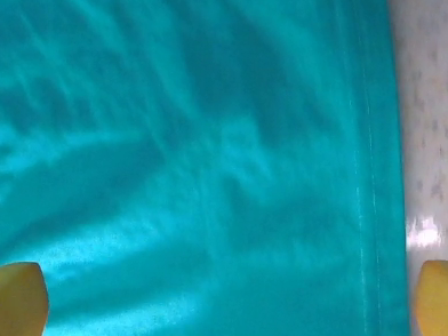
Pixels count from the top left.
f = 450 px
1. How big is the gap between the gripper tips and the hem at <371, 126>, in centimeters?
10.8
